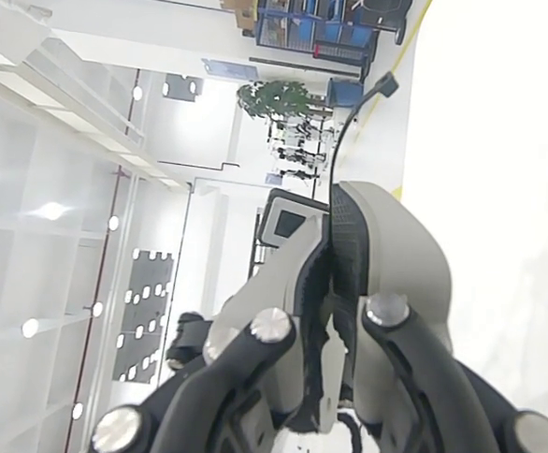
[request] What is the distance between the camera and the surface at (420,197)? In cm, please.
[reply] approx. 60.5 centimetres
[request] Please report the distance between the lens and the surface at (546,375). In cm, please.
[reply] approx. 26.3 centimetres
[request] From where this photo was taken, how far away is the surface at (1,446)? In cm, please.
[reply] approx. 603.8 centimetres
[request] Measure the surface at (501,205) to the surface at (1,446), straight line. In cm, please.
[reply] approx. 732.6 centimetres
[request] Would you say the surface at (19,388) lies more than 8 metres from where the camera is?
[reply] no
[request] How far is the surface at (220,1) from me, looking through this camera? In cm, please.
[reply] approx. 462.4 centimetres
